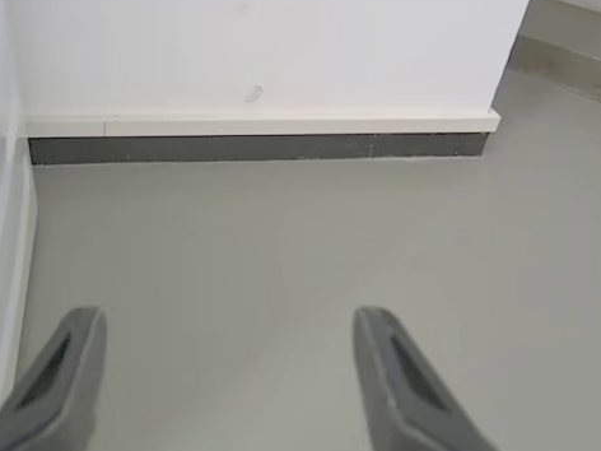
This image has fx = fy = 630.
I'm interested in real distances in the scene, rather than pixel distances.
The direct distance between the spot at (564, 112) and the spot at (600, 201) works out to 27.6 centimeters.
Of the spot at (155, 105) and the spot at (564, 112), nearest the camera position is the spot at (155, 105).
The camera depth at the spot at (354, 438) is 59.7 centimeters.
